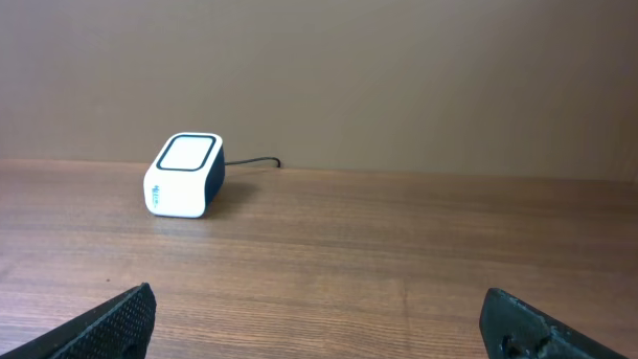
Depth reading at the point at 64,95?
61.1 centimeters
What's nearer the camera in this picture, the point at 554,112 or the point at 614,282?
the point at 614,282
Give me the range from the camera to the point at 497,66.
52.8 centimeters
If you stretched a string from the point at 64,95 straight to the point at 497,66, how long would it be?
74.9 centimeters
